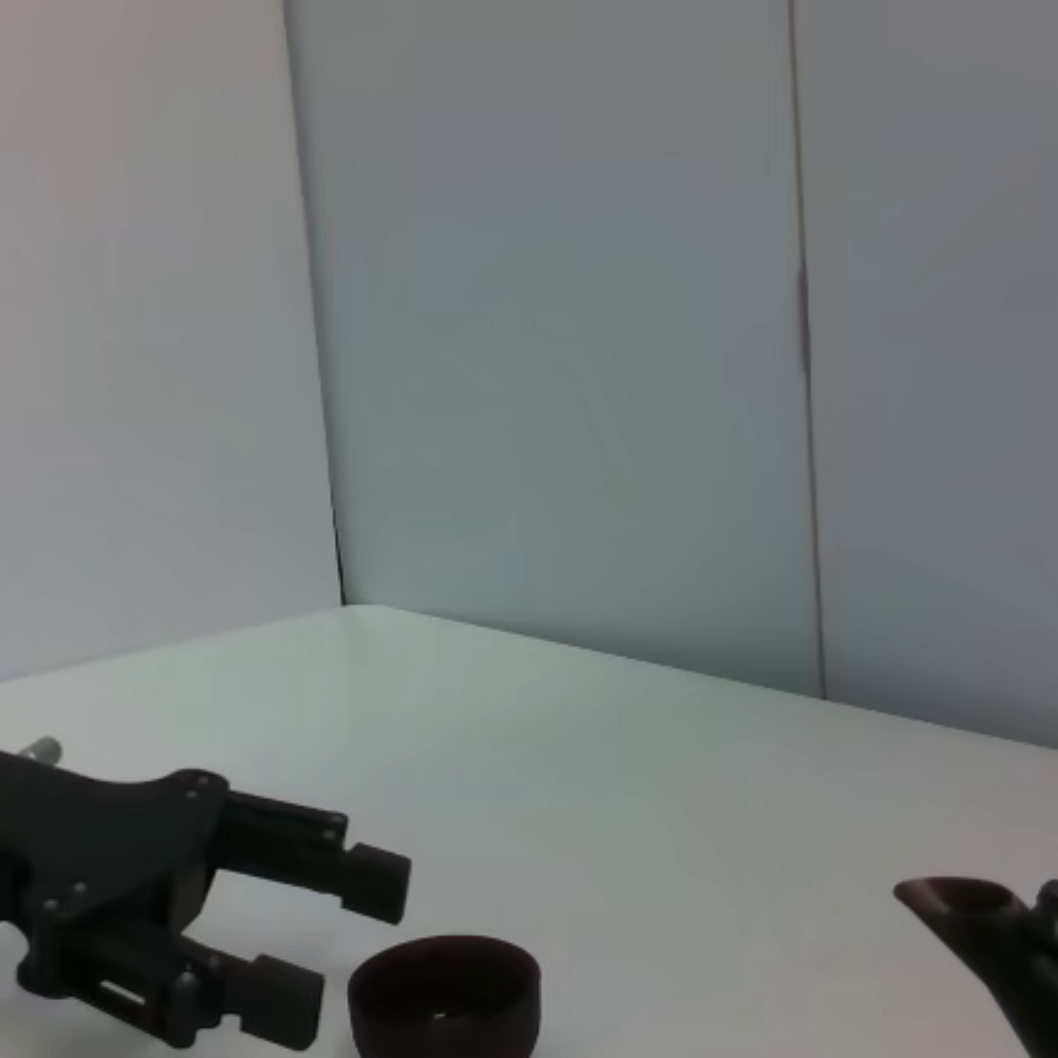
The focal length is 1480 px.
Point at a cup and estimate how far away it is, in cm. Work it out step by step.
Pixel: (446, 1012)
Edges: (351, 1023), (540, 1023)
Size in pixels = 540 - 351 = 189 px
Actual size ≈ 4.9 cm
Depth = focal length · actual size / size in pixels = 1480 · 4.9 / 189 = 38.4 cm
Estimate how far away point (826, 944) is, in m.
0.45
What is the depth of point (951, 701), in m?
0.67
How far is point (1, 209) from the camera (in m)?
0.84
